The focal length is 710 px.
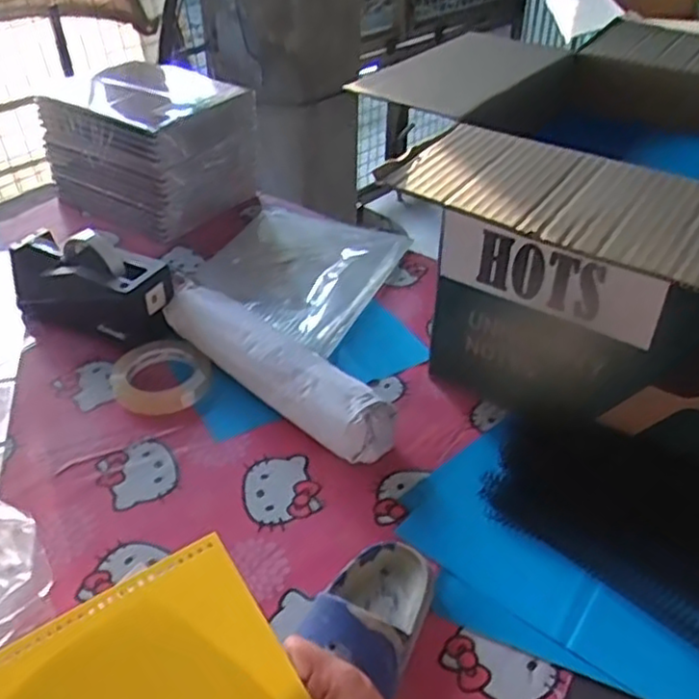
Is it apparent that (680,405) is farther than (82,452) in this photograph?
No

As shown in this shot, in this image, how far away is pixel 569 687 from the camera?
1.731 feet

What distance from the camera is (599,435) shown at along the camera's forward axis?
2.309 ft

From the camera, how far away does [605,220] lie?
0.481 meters

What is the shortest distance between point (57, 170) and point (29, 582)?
820 millimetres

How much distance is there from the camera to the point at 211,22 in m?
2.163

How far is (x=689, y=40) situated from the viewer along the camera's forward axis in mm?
794

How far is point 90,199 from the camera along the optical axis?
112.8 cm

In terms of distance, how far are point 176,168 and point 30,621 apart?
2.178 ft

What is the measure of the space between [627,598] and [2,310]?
79.7 cm

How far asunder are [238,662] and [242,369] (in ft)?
1.223

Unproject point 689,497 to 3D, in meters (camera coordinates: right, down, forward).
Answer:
(0.328, 0.143, 0.682)

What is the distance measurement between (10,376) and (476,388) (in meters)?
0.529

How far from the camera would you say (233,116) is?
1090 mm

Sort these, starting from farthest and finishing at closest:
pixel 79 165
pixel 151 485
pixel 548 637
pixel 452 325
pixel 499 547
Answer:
pixel 79 165, pixel 452 325, pixel 151 485, pixel 499 547, pixel 548 637

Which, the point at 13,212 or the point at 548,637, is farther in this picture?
the point at 13,212

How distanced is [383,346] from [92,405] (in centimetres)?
34.0

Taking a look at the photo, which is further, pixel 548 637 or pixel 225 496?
pixel 225 496

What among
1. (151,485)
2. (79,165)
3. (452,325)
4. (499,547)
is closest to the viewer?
(499,547)

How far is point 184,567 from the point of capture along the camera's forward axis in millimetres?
417

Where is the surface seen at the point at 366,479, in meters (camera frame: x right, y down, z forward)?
(0.017, 0.128, 0.696)

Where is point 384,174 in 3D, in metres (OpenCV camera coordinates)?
(0.027, -0.134, 0.542)

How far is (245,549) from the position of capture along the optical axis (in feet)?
2.045
